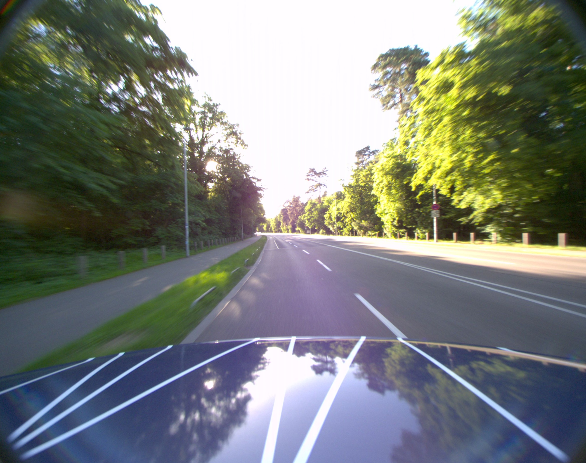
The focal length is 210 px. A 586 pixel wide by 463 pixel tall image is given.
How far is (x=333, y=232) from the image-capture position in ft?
201

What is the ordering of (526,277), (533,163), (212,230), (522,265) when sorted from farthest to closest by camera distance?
(212,230), (533,163), (522,265), (526,277)

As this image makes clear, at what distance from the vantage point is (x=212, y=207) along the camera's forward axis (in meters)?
30.3

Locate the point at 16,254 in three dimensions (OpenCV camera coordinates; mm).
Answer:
(-9376, 701, 6950)

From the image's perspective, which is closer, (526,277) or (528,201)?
(526,277)

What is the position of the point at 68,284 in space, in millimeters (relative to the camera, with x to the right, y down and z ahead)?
(-7459, 1681, 6809)

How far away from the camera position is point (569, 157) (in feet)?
33.5

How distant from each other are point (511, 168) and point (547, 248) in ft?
23.7

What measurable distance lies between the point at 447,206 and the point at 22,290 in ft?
92.8

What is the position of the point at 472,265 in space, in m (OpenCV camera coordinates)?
(7.13, 1.28, 8.23)

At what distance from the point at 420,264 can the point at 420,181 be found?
33.0ft

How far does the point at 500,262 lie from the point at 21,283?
661 inches

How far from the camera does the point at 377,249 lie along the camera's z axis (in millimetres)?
15650

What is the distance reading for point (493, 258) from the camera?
31.0ft

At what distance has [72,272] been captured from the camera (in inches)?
279

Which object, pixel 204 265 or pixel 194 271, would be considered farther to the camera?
pixel 204 265

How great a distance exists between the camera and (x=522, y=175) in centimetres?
1107

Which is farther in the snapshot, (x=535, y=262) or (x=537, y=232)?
(x=537, y=232)

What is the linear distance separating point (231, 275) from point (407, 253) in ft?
34.1

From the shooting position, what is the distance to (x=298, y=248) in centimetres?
1918

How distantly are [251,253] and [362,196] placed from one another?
106 feet

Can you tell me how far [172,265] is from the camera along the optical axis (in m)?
11.2

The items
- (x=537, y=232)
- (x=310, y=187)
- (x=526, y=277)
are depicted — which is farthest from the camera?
(x=310, y=187)
